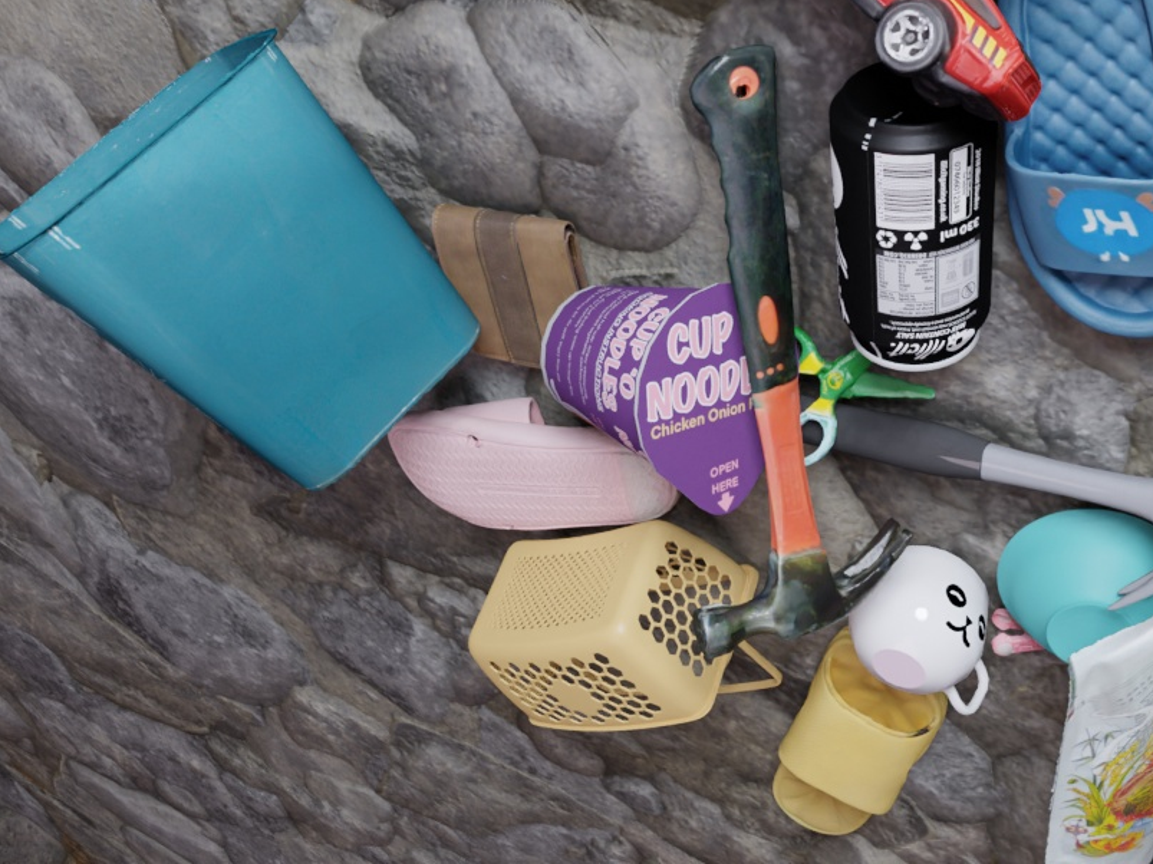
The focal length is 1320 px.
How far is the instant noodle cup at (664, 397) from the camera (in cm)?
78.7
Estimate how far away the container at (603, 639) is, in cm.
96.5
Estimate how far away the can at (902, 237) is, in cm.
66.5
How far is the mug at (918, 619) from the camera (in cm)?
87.0
